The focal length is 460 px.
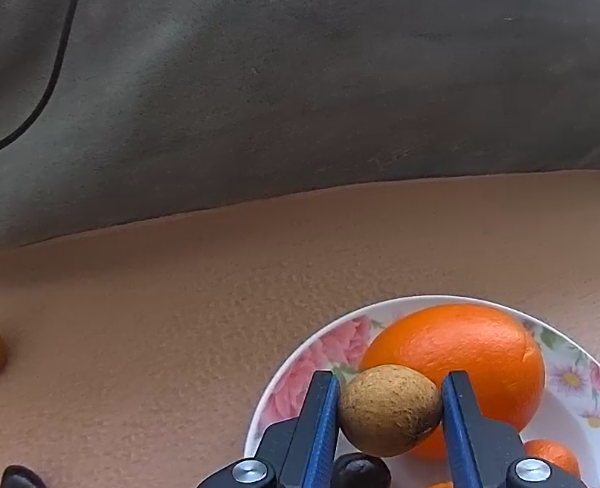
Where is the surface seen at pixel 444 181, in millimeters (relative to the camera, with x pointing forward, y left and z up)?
(318, -104, 46)

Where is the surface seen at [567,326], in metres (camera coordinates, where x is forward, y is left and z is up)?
(0.237, -0.159, -0.050)

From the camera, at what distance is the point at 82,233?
261mm

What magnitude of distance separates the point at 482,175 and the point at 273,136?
17.6 cm

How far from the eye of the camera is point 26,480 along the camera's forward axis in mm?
151

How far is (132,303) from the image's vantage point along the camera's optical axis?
23.8cm

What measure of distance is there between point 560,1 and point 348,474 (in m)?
0.297

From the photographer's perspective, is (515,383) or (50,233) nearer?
(515,383)

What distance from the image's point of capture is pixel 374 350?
0.172 meters

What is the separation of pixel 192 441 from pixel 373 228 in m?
0.167

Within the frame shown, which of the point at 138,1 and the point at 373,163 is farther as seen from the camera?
the point at 373,163

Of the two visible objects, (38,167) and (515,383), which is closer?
(515,383)

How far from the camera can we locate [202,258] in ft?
0.850

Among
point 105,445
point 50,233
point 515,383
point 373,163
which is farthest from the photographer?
point 373,163

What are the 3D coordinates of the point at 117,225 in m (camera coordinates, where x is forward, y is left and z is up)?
(0.265, 0.112, 0.012)

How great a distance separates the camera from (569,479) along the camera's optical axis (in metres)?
0.065

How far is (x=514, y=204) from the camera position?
0.313 m

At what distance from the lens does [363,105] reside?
251mm

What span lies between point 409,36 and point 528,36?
8.9 centimetres

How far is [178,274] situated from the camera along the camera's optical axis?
0.826 ft

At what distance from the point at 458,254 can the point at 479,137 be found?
0.090m

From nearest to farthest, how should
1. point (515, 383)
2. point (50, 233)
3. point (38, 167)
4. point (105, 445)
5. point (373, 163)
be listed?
point (515, 383), point (105, 445), point (38, 167), point (50, 233), point (373, 163)

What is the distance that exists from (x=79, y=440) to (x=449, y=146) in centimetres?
28.4
